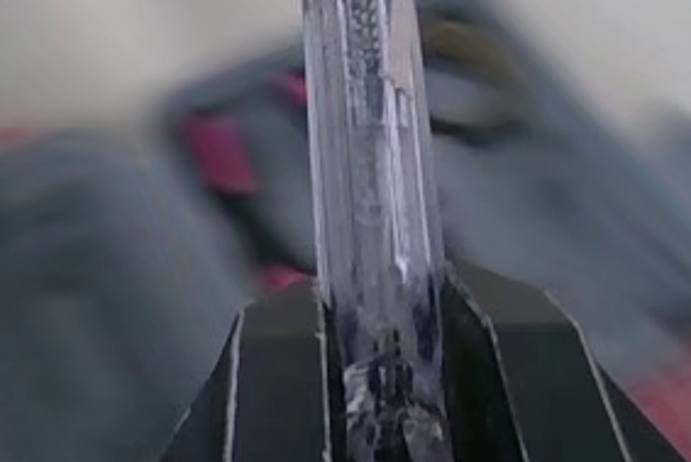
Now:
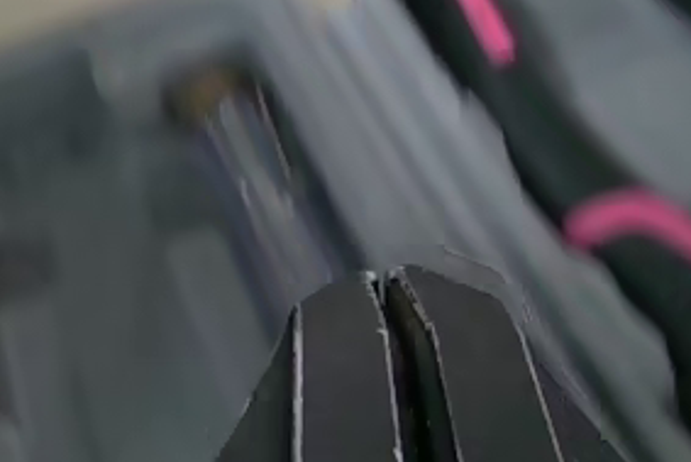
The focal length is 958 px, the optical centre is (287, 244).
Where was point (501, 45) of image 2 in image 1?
[244, 188]
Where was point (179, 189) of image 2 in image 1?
[53, 267]
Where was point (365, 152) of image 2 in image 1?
[166, 250]
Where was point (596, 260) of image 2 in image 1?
hidden
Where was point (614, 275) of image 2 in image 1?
hidden
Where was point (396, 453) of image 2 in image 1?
on the gripper
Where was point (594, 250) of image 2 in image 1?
hidden
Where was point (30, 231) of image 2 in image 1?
out of view
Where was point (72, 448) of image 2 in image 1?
out of view
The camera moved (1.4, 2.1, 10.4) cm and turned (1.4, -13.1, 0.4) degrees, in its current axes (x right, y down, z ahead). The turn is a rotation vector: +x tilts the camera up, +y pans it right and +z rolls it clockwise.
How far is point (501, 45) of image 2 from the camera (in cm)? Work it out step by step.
Match in image 1: (244, 188)
Lens distortion: small
With the camera's turn undone = (244, 188) rotated by (-1.4, 13.1, -0.4) degrees = (465, 210)
Parallax in y = 210 − 45 = 165 px
Pixels from centre = 210 − 244 = -34 px
Depth = (focal length × move down − pixels from centre × move ahead) / parallax = (958 × 2.1 − (-34) × 10.4) / 165 = (2011.8 − (-353.6)) / 165 = 2365.4 / 165 = 14.3 cm
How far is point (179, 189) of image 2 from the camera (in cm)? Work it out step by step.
Match in image 1: (53, 267)
Lens distortion: small
With the camera's turn undone = (53, 267) rotated by (-1.4, 13.1, -0.4) degrees = (277, 290)
Parallax in y = 290 − 189 = 101 px
Pixels from centre = 290 − 244 = 46 px
Depth = (focal length × move down − pixels from centre × move ahead) / parallax = (958 × 2.1 − 46 × 10.4) / 101 = (2011.8 − 478.4) / 101 = 1533.4 / 101 = 15.2 cm
